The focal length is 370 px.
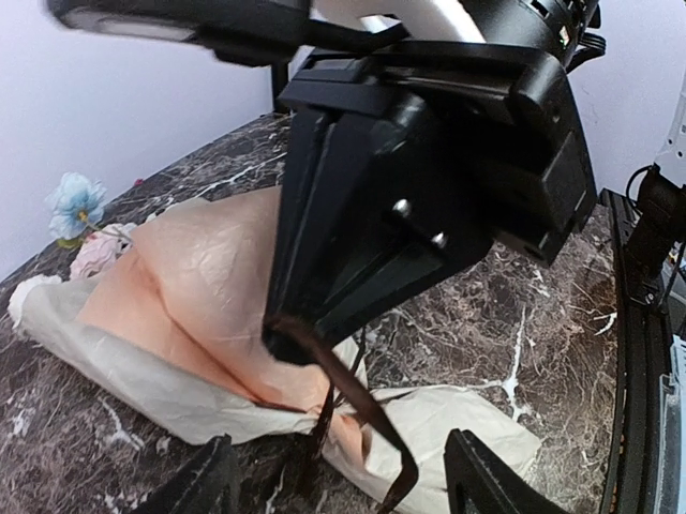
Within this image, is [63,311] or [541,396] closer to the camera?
[63,311]

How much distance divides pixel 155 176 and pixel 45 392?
0.403 meters

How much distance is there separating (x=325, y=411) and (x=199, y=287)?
113 mm

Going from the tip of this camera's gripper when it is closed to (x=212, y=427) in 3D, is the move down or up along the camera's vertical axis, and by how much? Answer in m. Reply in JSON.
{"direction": "down", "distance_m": 0.055}

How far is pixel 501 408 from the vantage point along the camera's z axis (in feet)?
0.871

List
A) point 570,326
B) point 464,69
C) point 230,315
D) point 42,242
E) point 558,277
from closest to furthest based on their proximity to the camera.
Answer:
point 464,69 < point 230,315 < point 570,326 < point 558,277 < point 42,242

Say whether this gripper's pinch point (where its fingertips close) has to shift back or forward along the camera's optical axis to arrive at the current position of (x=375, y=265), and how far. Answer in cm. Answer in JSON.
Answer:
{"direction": "forward", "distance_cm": 3.3}

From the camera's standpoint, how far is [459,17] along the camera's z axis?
68mm

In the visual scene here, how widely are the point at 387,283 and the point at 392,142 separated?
0.053 m

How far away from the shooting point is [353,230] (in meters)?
0.092

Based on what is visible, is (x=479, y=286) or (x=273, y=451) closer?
(x=273, y=451)

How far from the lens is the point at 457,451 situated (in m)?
0.078

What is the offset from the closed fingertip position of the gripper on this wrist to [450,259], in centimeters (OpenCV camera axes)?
(3.4, -5.4, 1.9)

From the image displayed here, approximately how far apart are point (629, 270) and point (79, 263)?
63.8 cm

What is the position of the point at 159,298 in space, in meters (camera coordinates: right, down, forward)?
(-0.113, 0.026, 0.219)

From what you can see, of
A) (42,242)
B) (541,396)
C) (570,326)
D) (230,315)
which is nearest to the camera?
(230,315)

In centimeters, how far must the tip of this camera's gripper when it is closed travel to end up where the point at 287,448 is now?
18.1

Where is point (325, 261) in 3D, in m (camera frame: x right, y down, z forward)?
(-0.002, 0.001, 0.098)

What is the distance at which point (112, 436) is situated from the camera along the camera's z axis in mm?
240

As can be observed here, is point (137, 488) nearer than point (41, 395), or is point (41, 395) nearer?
point (137, 488)

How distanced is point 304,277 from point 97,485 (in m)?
0.267

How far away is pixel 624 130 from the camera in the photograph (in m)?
0.474

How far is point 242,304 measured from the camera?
0.683 ft

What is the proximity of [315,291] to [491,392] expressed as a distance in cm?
24.5

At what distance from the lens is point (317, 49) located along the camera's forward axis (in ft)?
0.388

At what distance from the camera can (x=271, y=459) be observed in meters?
0.240

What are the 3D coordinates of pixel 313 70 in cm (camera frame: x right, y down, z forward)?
(-0.7, -6.4, 11.3)
